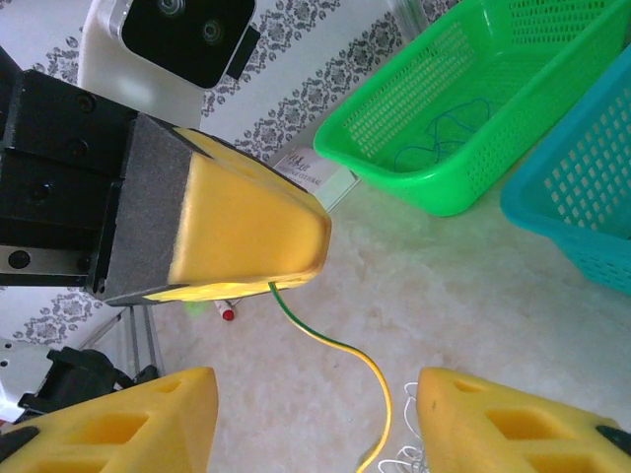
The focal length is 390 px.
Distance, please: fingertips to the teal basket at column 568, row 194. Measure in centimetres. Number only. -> 29.6
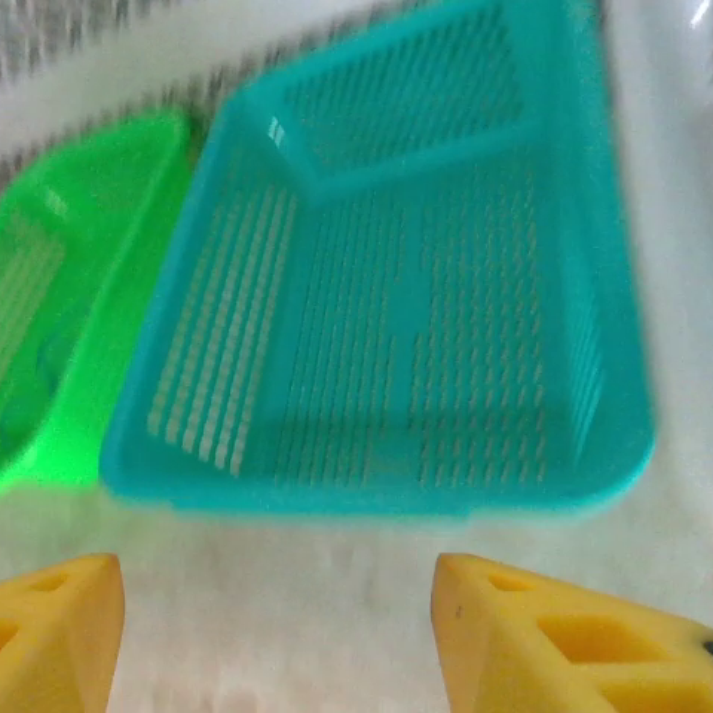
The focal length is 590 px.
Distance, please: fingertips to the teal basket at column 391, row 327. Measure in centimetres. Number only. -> 32.0
